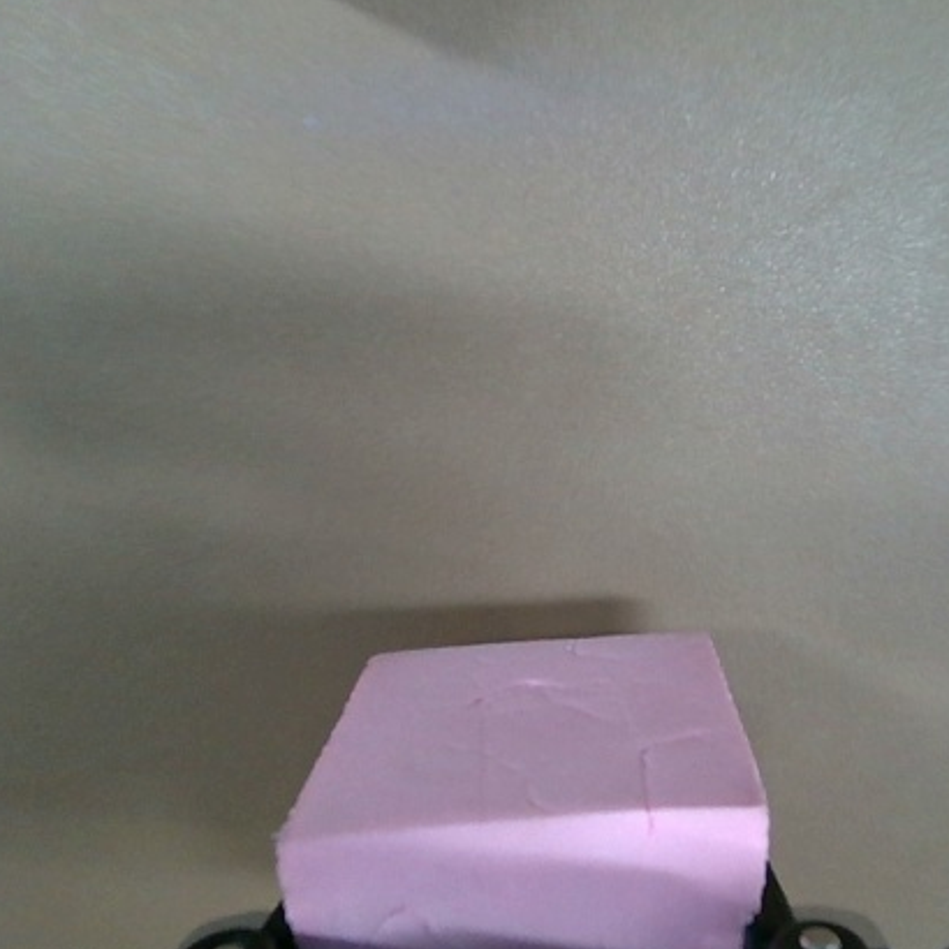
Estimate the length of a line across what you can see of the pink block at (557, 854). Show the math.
Actual span ≈ 6.2 cm
Endpoints: (278, 854), (764, 854)
Apparent span = 764 − 278 = 486 px
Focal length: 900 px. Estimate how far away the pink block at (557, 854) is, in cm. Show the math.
Depth = focal length × actual span / apparent span = 900 × 6.2 / 486 = 11.5 cm
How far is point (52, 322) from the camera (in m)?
0.175
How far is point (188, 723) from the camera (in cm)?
19.6
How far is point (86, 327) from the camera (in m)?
0.175
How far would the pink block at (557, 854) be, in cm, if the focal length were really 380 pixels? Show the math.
Depth = focal length × actual span / apparent span = 380 × 6.2 / 486 = 4.8 cm
